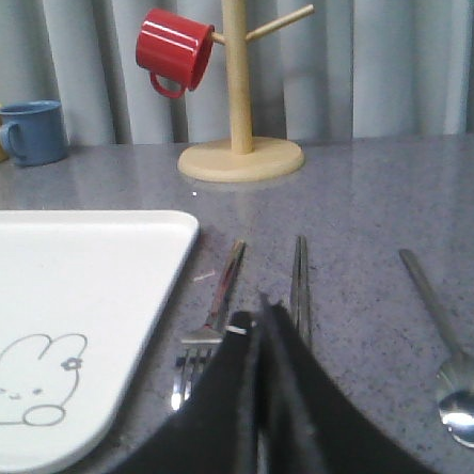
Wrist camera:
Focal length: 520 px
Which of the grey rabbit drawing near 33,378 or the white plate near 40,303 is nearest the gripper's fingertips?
The grey rabbit drawing.
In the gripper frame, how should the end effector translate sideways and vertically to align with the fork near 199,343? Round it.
Left by 3 cm, then down by 11 cm.
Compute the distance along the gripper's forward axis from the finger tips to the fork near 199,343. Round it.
Approximately 15 cm.
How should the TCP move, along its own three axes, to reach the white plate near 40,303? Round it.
Left by 14 cm, then down by 11 cm, then forward by 20 cm.
